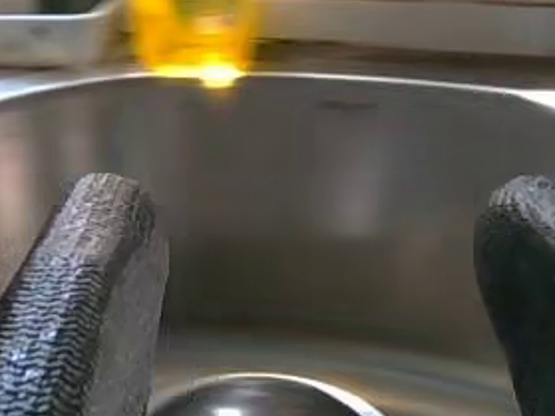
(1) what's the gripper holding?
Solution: nothing that i can see
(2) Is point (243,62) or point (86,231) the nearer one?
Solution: point (86,231)
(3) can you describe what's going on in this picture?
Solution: two dark, textured gripper fingers are spread apart over what looks like a shiny metal sink or basin. a rounded, shiny metal object sits at the bottom between them. a see-through yellow item is on the surface beyond the rim, with a pale tray or container off to its left.
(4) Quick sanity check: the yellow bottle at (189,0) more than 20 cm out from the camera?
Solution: yep
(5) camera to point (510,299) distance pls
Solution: 9.6 cm
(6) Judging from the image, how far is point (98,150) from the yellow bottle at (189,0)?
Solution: 9.9 cm
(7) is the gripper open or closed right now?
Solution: open
